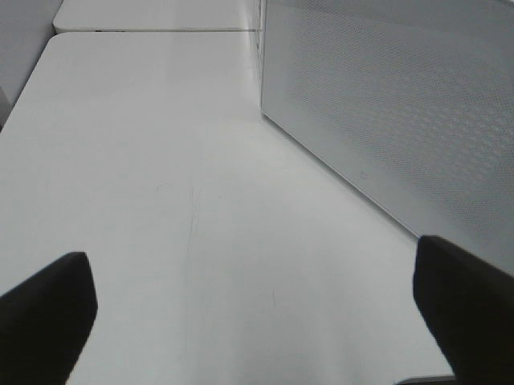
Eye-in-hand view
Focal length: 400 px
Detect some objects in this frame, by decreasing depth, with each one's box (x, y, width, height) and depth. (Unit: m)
- gray partition panel: [0, 0, 62, 107]; 0.601 m
- gray partition panel: [262, 0, 252, 273]; 0.351 m

